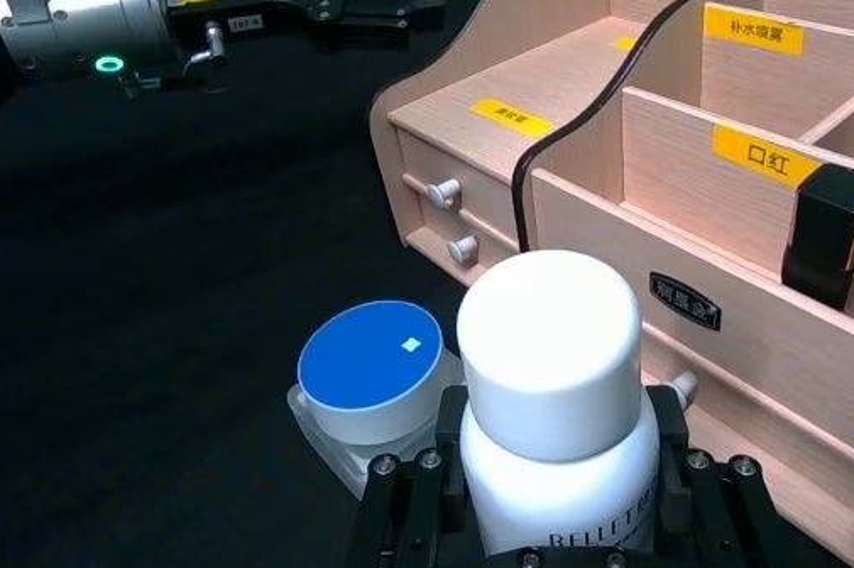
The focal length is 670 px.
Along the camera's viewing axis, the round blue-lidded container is 9.4 in out.
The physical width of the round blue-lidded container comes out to 2.1 in.
